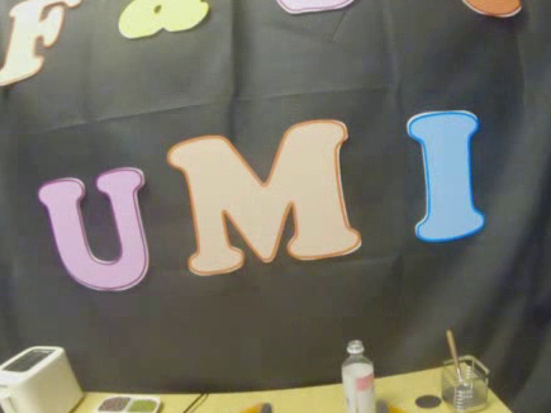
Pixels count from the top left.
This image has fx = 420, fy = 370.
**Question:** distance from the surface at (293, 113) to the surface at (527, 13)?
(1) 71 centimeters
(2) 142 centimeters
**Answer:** (1)

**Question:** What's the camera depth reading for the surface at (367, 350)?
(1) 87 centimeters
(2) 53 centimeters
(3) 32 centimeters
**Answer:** (1)

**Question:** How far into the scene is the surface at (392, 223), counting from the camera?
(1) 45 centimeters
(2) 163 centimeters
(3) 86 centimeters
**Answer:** (3)

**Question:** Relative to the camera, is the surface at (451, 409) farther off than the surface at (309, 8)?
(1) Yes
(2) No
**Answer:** (2)

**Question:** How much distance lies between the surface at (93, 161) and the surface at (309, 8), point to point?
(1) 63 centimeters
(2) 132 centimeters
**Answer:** (1)

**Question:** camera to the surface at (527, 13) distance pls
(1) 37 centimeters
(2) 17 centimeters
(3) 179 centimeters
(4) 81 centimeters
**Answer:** (4)

